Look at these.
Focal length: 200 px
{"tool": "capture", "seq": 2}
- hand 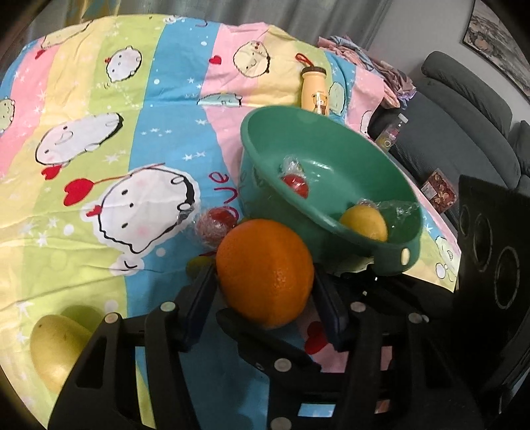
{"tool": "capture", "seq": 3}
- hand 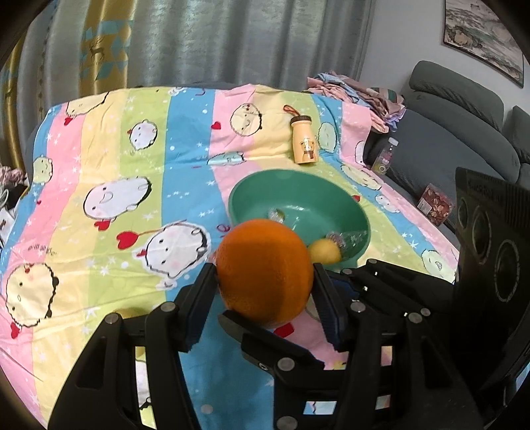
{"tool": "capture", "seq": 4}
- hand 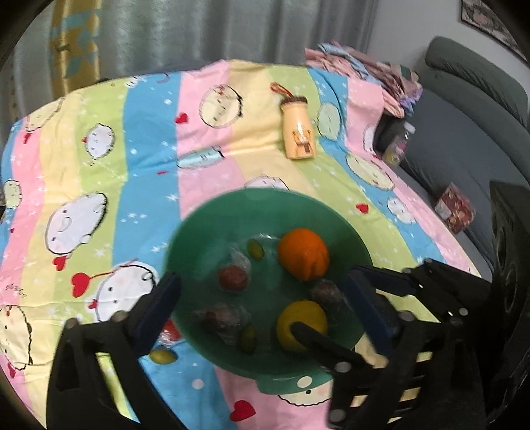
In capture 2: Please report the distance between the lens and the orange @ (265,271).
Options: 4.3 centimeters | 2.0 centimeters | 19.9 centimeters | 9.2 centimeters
9.2 centimeters
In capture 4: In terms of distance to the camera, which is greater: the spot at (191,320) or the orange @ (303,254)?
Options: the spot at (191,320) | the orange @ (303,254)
the orange @ (303,254)
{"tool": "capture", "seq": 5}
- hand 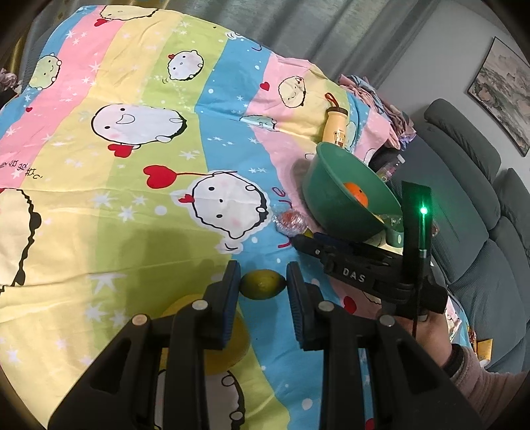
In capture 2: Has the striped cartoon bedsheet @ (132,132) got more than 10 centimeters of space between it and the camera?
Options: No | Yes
Yes
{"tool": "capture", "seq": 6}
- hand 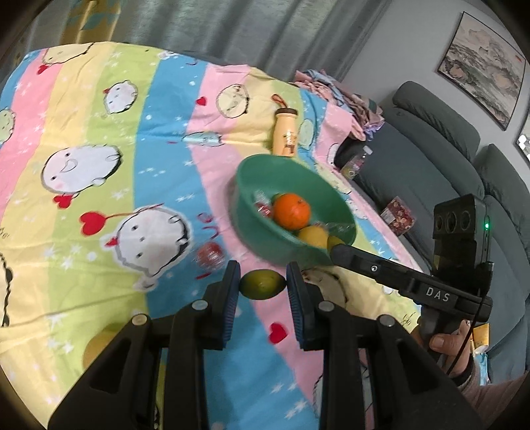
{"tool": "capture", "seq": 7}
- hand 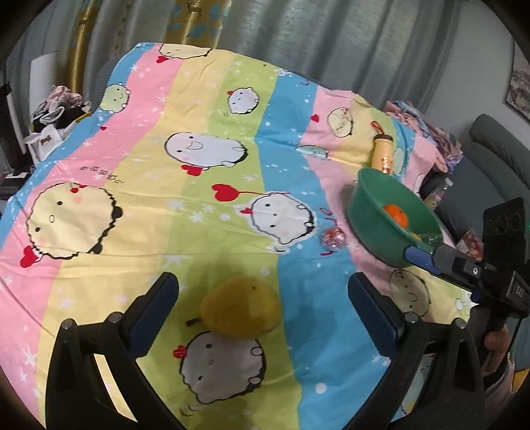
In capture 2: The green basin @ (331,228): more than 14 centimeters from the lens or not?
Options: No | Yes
No
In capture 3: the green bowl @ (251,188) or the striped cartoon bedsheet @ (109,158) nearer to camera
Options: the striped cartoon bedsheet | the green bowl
the green bowl
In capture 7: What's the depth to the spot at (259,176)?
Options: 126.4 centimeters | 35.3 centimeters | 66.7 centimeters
35.3 centimeters
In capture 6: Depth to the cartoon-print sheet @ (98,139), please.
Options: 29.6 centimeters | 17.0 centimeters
29.6 centimeters
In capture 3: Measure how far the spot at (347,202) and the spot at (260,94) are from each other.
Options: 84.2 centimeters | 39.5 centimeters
39.5 centimeters
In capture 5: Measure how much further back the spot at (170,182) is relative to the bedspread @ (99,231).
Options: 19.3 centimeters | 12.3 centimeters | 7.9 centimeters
7.9 centimeters
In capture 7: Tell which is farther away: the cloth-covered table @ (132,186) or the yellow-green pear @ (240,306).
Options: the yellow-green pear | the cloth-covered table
the cloth-covered table
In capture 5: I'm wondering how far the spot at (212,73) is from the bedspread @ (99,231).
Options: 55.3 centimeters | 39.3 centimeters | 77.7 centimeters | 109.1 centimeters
39.3 centimeters
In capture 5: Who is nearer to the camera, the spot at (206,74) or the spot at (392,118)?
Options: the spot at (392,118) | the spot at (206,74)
the spot at (206,74)
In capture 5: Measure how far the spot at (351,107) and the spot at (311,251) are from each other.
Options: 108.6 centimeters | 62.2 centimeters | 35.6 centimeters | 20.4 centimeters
62.2 centimeters
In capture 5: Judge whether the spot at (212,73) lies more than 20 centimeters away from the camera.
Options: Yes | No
Yes
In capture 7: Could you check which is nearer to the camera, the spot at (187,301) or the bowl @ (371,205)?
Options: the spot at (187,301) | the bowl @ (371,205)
the spot at (187,301)
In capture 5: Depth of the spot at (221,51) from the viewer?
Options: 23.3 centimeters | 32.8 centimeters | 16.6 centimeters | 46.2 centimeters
32.8 centimeters
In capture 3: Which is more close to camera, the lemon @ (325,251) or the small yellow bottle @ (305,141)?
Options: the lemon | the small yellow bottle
the lemon
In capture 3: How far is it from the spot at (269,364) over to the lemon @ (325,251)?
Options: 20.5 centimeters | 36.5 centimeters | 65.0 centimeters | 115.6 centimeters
20.5 centimeters
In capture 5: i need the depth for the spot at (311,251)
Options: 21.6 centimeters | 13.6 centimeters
21.6 centimeters
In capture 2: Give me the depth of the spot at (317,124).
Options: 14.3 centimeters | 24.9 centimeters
24.9 centimeters
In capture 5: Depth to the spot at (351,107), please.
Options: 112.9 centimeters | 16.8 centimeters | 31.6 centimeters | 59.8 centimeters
59.8 centimeters
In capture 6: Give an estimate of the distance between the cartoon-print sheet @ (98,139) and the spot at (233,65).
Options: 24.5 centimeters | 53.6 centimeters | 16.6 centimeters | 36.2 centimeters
36.2 centimeters
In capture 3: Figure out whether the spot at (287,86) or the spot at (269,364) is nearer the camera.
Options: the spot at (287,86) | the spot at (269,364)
the spot at (269,364)
